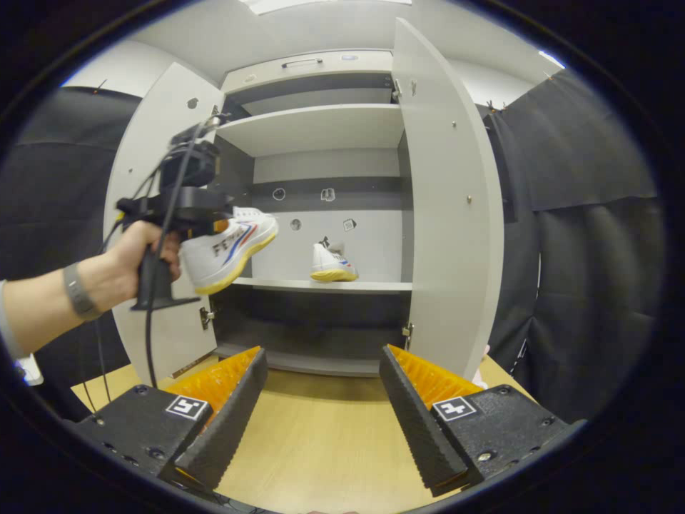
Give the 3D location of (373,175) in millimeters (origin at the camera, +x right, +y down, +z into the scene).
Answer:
(101, -290, 671)

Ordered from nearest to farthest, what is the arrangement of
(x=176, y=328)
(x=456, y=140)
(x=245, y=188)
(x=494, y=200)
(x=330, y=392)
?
1. (x=494, y=200)
2. (x=456, y=140)
3. (x=176, y=328)
4. (x=330, y=392)
5. (x=245, y=188)

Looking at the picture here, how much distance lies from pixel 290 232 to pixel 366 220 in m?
0.246

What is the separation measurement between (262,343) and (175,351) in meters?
0.235

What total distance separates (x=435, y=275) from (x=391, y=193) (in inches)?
17.71

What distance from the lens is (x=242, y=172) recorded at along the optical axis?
24.85 inches

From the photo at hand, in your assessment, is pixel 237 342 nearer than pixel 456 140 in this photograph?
No

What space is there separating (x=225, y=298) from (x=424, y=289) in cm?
49.0

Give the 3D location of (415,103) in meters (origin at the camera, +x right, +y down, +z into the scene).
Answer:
(0.133, -0.296, 0.291)

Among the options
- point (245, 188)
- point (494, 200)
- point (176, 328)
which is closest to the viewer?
point (494, 200)

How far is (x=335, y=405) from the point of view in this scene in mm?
427

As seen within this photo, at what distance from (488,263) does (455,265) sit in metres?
0.069

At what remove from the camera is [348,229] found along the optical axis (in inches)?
27.31

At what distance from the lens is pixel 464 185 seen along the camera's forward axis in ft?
0.653

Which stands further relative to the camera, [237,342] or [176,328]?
[237,342]

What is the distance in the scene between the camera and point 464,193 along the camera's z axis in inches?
7.85

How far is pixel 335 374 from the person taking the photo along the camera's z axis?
1.356 feet

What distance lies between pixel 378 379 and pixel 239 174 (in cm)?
79.9

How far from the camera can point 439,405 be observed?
0.068 m

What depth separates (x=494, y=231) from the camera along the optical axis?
0.155 metres

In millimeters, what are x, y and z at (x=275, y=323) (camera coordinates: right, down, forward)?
(-205, 236, 662)

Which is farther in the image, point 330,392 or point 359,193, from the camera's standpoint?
point 359,193

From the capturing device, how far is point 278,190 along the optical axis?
2.333 ft
